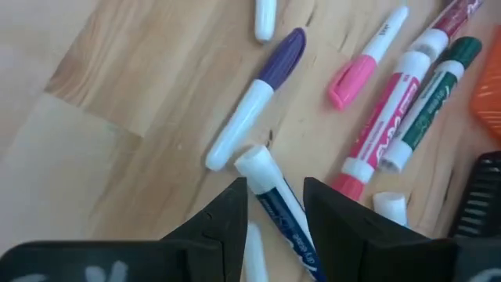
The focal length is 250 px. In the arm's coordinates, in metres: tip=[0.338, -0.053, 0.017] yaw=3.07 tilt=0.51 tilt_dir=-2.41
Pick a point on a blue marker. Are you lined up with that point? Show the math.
Blue marker: pixel (256, 165)
Spot straight below the gripper: (263, 180)
Offset right in the picture ≈ -0.002 m
Offset up in the picture ≈ 0.007 m
Picture right, in the arm's axes = (cos(yaw), sin(yaw)) = (cos(3.07), sin(3.07)) = (-0.997, 0.072)
Picture up, in the arm's axes = (-sin(yaw), cos(yaw)) = (-0.072, -0.997)
Move = offset right × picture right + offset up × picture up = -0.002 × (-0.997, 0.072) + 0.007 × (-0.072, -0.997) = (0.001, -0.007) m
Target = tip + move = (0.338, -0.053) + (0.001, -0.007) = (0.339, -0.060) m
Length of the move = √(0.001² + (-0.007)²) = 0.007 m
Lined up (within 0.02 m)? 0.007 < 0.02, so yes
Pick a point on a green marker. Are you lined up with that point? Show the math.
Green marker: pixel (459, 56)
Spot straight below the gripper: (263, 180)
Offset right in the picture ≈ 0.152 m
Offset up in the picture ≈ 0.078 m
Picture right, in the arm's axes = (cos(yaw), sin(yaw)) = (cos(3.07), sin(3.07)) = (-0.997, 0.072)
Picture up, in the arm's axes = (-sin(yaw), cos(yaw)) = (-0.072, -0.997)
Move = offset right × picture right + offset up × picture up = 0.152 × (-0.997, 0.072) + 0.078 × (-0.072, -0.997) = (-0.157, -0.067) m
Target = tip + move = (0.338, -0.053) + (-0.157, -0.067) = (0.181, -0.120) m
Length of the move = √((-0.157)² + (-0.067)²) = 0.171 m
Lined up (within 0.02 m)? 0.171 ≥ 0.02, so no
